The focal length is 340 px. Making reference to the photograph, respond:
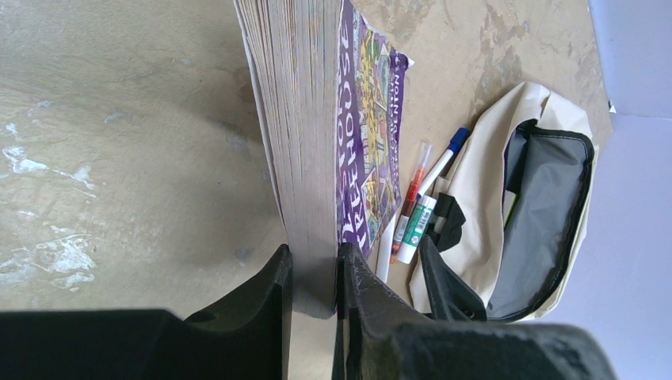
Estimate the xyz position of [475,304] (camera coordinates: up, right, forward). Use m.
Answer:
(-0.074, 0.090, 0.225)

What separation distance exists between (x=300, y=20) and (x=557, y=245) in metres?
0.579

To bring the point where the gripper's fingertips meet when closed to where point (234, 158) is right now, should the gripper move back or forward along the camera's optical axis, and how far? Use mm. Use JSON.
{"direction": "forward", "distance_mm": 97}

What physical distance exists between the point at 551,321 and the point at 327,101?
2.855 ft

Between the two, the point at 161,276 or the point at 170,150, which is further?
the point at 161,276

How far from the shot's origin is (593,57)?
601 millimetres

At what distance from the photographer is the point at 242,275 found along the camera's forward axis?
280 millimetres

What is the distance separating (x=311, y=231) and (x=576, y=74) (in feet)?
2.151

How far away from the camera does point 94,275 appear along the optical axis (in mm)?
211

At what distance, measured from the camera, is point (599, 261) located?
73.9cm

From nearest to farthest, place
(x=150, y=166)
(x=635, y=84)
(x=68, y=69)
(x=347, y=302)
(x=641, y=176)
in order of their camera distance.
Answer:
(x=347, y=302), (x=68, y=69), (x=150, y=166), (x=635, y=84), (x=641, y=176)

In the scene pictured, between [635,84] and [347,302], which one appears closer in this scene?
[347,302]

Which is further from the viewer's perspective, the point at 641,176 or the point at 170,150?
the point at 641,176

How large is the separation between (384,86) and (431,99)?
0.143 m

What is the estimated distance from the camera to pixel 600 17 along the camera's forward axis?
57.0 centimetres

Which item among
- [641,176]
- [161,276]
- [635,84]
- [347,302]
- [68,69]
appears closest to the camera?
[347,302]

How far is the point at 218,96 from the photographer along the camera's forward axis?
22.5cm

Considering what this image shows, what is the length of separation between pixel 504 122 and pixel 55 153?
1.364 feet

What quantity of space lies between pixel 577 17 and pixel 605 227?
1.570 ft

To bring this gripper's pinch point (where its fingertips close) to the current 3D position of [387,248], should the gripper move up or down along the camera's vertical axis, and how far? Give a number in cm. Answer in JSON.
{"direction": "down", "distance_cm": 3.6}

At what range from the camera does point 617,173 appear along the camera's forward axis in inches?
30.48

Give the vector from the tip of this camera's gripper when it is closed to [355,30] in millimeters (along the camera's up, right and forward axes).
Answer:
(103, 15, 15)

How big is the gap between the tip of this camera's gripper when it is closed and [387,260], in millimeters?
249

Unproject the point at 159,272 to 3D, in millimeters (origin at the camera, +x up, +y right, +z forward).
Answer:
(-55, -127, 236)

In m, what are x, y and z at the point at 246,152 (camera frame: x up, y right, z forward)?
(0.030, -0.070, 0.249)

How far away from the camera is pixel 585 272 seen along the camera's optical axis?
2.459 feet

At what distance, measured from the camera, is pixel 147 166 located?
211mm
